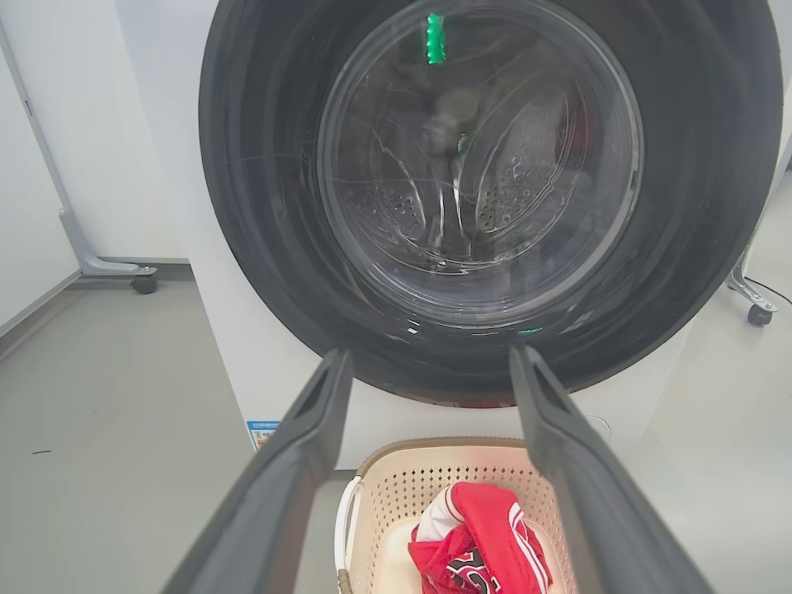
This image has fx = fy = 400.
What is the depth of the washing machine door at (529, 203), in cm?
31.4
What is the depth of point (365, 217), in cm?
40.4
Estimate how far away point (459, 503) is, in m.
0.415
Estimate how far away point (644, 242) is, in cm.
35.6
